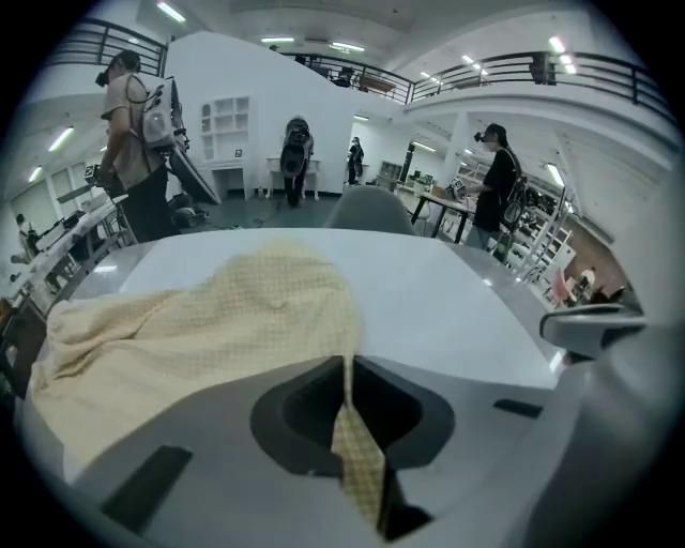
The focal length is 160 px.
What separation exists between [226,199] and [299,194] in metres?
1.481

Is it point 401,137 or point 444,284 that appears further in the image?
point 401,137

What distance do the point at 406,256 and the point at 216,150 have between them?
3858 mm

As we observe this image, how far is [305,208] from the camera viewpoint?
255.5cm

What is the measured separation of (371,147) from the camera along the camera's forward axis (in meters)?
4.627

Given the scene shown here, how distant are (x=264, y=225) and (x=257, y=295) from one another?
6.874ft

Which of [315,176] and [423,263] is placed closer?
[423,263]

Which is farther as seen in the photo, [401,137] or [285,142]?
[401,137]

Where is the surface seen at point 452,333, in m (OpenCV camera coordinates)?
(0.138, 0.078, 0.182)

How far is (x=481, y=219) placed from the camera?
3.582 feet

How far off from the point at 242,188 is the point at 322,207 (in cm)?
187.2

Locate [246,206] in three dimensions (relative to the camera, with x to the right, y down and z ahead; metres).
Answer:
(-1.647, -1.130, 2.325)

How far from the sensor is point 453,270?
31.3 centimetres

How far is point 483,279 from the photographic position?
305mm

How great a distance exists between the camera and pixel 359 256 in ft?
0.923

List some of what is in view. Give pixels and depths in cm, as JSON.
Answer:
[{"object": "pants", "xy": [203, 320], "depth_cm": 12.8}]

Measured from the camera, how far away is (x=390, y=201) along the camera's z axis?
0.606m

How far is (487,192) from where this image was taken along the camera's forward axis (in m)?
0.985
